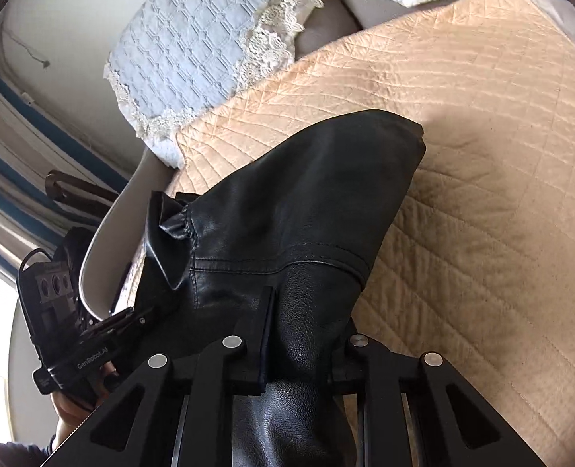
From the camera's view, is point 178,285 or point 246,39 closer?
point 178,285

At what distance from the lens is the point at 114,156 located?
1.254 m

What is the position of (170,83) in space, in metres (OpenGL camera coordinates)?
(-0.313, 0.397, -0.507)

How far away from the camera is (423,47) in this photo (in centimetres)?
24.6

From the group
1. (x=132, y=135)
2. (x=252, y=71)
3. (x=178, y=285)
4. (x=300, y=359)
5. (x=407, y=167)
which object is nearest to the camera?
(x=300, y=359)

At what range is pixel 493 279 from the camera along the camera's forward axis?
10.3cm

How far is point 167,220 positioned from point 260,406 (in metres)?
0.169

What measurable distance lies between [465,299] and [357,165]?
0.101 meters

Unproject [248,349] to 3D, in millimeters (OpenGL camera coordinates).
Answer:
(-14, -40, -78)

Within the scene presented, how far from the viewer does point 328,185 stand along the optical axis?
0.391ft

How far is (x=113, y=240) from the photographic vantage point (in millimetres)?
596

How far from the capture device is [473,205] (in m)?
0.133

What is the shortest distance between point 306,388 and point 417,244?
0.420 ft

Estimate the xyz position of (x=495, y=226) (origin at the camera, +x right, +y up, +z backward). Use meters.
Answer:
(0.132, 0.004, -0.114)

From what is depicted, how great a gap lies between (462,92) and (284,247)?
248 mm

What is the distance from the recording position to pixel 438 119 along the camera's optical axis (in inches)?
7.50

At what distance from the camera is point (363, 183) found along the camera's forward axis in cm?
11.6

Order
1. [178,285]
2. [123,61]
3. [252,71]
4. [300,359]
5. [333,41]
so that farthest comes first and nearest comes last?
[123,61]
[252,71]
[333,41]
[178,285]
[300,359]

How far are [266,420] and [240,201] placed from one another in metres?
0.119

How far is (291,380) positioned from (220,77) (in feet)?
1.895

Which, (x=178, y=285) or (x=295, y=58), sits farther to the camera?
(x=295, y=58)

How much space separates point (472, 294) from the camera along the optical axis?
110 mm

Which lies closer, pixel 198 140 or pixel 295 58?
pixel 295 58
